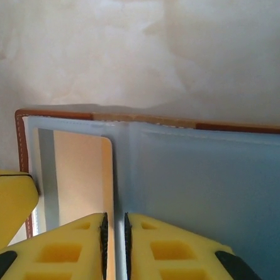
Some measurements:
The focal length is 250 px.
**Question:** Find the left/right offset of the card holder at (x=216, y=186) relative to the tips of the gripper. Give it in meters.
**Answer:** 0.030 meters right

